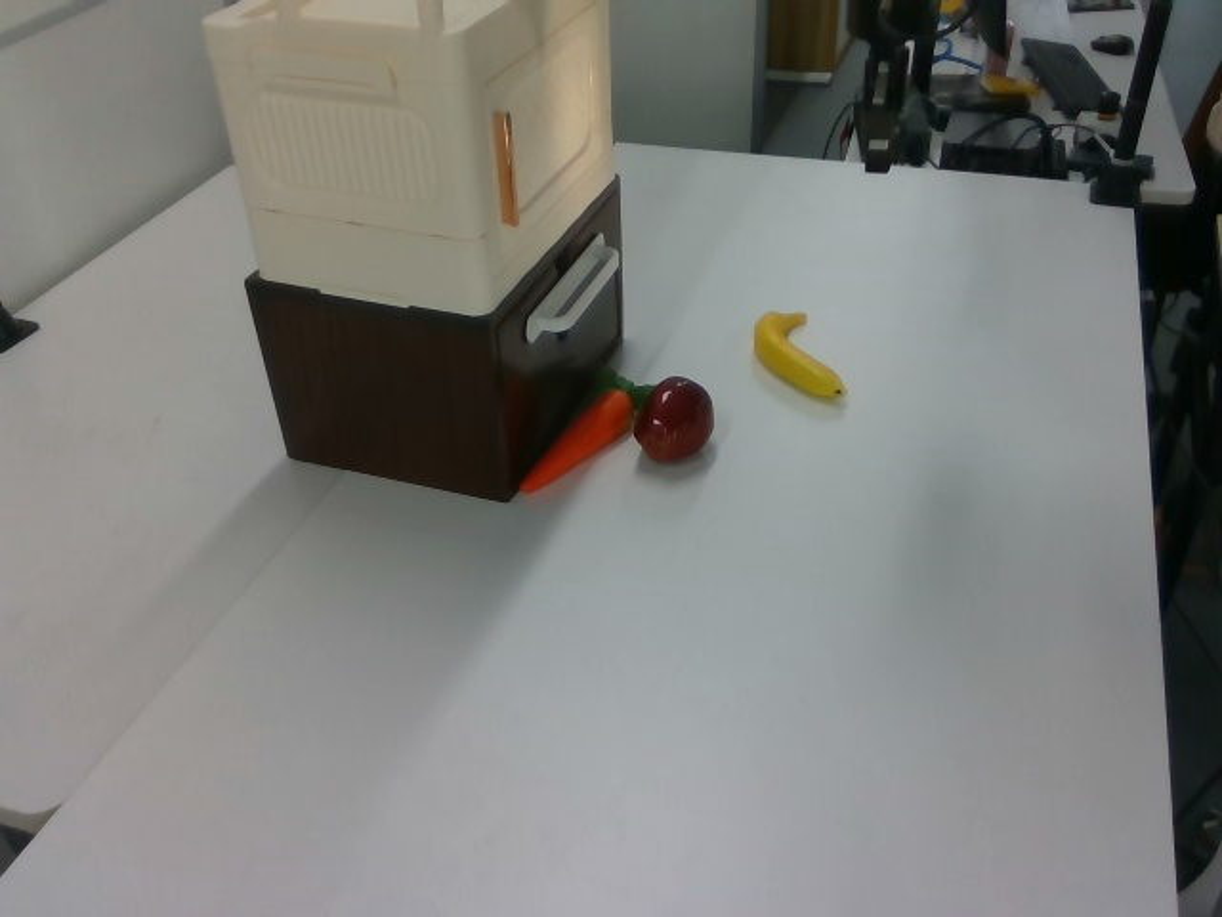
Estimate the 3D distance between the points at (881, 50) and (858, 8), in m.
0.04
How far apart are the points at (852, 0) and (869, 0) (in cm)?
2.0
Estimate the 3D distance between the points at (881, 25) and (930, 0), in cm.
4.3
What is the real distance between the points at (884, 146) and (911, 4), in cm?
13.3
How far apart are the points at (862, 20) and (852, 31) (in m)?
0.02
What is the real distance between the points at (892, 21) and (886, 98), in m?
0.06
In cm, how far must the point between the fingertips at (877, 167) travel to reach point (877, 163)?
1.7
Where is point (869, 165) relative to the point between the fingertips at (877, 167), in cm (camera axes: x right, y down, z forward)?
-1.0, 0.2, -1.4
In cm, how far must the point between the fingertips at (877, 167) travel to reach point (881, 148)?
3.0
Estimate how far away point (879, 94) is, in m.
0.97
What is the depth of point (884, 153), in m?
1.04
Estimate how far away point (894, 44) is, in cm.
95.9
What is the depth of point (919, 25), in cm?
95.3
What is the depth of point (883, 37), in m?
0.96
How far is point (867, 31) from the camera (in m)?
0.96
